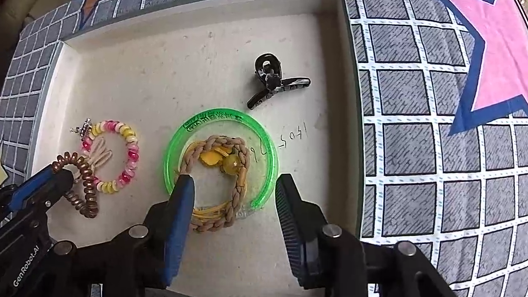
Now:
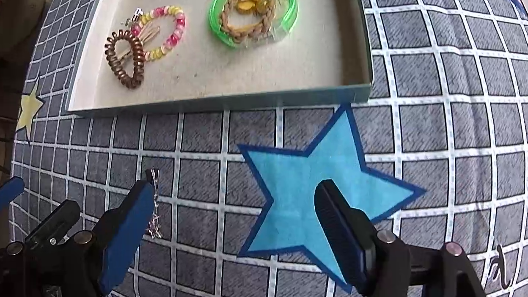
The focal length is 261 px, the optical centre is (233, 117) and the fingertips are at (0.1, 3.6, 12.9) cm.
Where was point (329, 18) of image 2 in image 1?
[318, 191]
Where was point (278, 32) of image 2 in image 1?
[249, 212]
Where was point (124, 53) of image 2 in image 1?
[74, 178]
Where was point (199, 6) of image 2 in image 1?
[155, 135]
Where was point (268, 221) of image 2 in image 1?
out of view
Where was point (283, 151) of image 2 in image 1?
out of view
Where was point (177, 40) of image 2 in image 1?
[129, 179]
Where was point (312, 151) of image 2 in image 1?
out of view
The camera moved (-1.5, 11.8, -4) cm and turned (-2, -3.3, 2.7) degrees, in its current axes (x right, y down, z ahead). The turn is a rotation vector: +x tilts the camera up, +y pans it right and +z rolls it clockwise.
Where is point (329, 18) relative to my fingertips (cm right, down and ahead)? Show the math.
Match in image 1: (318, 191)
Lens distortion: too large to triangulate
Depth by eye ≈ 18.9 cm
Right of the camera ≈ 7.8 cm
Down from the camera ≈ -7.9 cm
Offset = (right, down, depth) − fingertips = (7.8, -7.9, 18.9) − (0.1, 3.6, 12.9) = (7.7, -11.5, 6.0) cm
Would the fingertips close on that exact spot? no
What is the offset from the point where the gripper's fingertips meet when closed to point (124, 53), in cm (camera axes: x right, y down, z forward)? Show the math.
Match in image 1: (74, 178)
Lens distortion: too large to triangulate
Depth by eye ≈ 24.8 cm
Right of the camera ≈ -11.3 cm
Down from the camera ≈ -6.6 cm
Offset = (right, down, depth) − fingertips = (-11.3, -6.6, 24.8) − (0.1, 3.6, 12.9) = (-11.4, -10.2, 11.9) cm
Would the fingertips close on that exact spot? no
